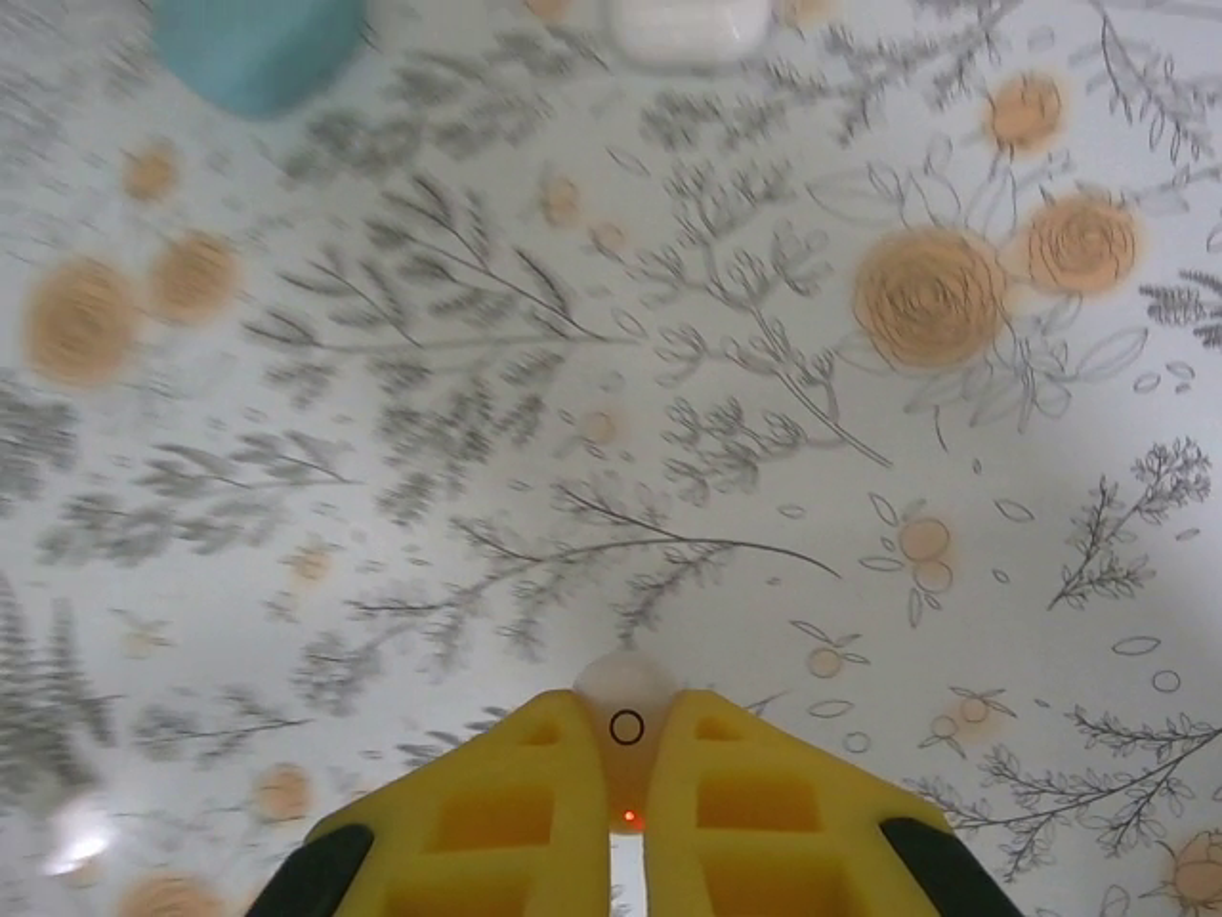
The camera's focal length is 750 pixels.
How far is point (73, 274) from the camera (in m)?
0.239
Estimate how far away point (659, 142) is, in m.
0.214
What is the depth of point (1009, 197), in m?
0.200
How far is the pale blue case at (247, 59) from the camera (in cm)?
20.6
